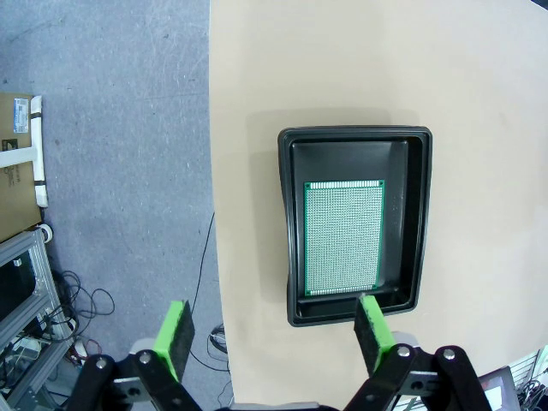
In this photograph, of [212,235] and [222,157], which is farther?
[212,235]

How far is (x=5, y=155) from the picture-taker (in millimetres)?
894

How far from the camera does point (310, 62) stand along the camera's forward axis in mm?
253

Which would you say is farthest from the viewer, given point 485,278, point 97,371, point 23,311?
point 23,311

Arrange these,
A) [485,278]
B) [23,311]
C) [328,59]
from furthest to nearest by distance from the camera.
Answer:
[23,311]
[485,278]
[328,59]

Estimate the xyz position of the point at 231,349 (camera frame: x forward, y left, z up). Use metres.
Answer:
(0.316, 0.041, -0.151)

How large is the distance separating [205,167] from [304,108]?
968mm

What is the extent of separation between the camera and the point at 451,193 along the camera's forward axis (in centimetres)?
30.1

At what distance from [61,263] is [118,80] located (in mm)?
886

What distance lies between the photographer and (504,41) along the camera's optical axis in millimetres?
266

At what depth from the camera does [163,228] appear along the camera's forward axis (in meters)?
1.237

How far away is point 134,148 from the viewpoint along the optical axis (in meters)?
1.142

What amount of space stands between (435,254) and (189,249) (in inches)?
43.05

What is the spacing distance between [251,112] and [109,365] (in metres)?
0.224

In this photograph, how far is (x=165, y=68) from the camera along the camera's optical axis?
1.069 m

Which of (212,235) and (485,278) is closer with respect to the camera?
(485,278)

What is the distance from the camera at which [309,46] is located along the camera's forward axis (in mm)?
250

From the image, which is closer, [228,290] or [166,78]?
[228,290]

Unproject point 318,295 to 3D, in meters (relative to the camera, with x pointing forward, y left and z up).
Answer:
(0.306, -0.051, -0.086)

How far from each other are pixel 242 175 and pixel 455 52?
10.58 inches

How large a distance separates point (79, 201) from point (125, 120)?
0.417m

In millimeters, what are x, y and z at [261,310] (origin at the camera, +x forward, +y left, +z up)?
(306, 8, -101)

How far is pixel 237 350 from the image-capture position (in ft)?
1.036
